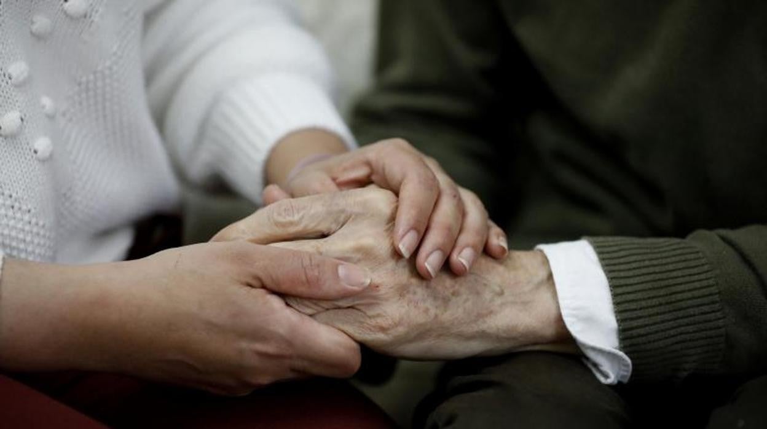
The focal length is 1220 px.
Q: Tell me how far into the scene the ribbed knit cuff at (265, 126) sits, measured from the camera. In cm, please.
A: Roughly 79.6 cm
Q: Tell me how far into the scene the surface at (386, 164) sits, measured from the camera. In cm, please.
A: Roughly 70.1 cm
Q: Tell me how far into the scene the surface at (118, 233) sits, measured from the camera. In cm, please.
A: Roughly 76.3 cm
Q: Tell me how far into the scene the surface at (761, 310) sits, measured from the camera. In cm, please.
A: Roughly 65.3 cm
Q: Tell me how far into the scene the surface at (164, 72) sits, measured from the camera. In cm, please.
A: Roughly 81.6 cm
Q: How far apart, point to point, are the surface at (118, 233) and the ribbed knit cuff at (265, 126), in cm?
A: Roughly 11.8 cm
